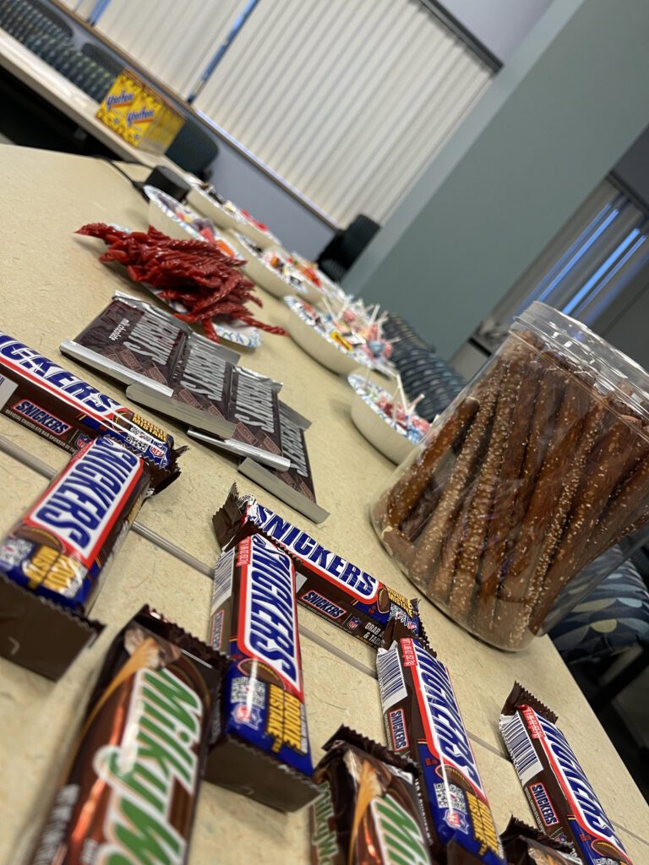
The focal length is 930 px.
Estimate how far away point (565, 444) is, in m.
0.539
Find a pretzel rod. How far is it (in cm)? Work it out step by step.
Location: (506, 499)
Edges: (477, 632), (535, 356)
Span in pixels = sqrt((535 - 477)^2 + (632 - 356)^2) = 282 px
True span ≈ 16.8 cm
Distance from the camera = focal length * true span / span in pixels = 930 * 16.8 / 282 = 55.4 cm
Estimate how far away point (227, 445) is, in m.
0.556
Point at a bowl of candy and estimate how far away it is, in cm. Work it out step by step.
Location: (230, 215)
Edges: (189, 190), (278, 245)
Span in pixels = sqrt((278 - 189)^2 + (245 - 190)^2) = 105 px
True span ≈ 13.8 cm
Distance from the camera = focal length * true span / span in pixels = 930 * 13.8 / 105 = 122.2 cm
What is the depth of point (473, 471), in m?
0.568
